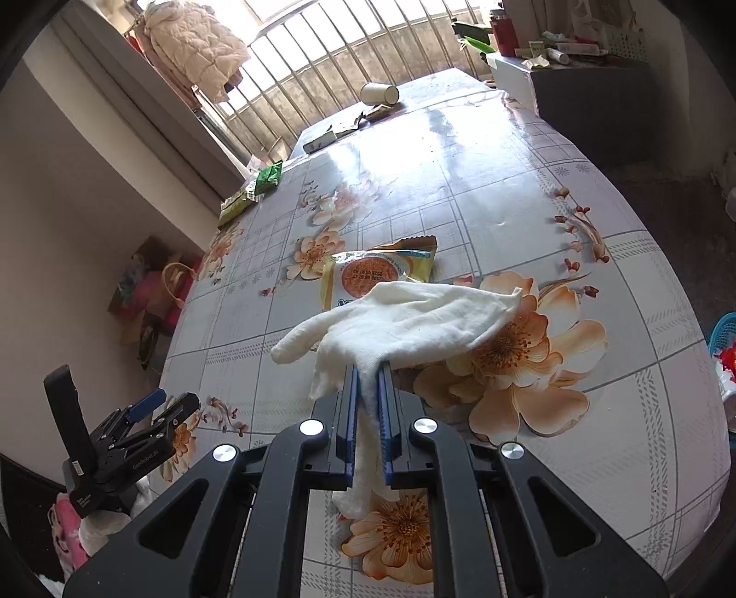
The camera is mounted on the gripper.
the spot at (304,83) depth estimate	62.7 in.
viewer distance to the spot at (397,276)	7.5 in.
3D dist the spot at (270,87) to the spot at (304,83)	10.9 in.
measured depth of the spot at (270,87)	62.8 in.
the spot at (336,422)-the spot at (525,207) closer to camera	The spot at (336,422).
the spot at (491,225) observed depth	8.1 in.
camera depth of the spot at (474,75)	56.8 in.
